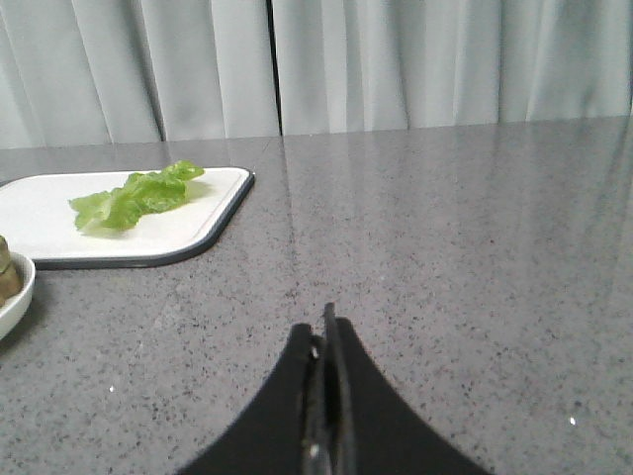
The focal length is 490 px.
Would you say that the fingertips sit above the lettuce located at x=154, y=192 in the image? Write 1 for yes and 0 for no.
0.
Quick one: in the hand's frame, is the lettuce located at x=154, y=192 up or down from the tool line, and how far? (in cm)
The gripper should go 7.0 centimetres down.
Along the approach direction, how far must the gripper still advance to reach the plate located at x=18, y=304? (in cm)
Around 17.2 centimetres to go.
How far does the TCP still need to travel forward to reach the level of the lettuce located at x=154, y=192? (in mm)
373 millimetres in the pointing direction.
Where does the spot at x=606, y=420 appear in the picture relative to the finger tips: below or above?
In the picture, the spot at x=606, y=420 is below the finger tips.
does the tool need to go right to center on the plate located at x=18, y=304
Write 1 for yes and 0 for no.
0
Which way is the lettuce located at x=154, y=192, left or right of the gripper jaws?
I'm going with left.
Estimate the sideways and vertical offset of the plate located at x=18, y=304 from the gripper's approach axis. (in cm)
It's 18.9 centimetres left and 8.3 centimetres down in the gripper's frame.
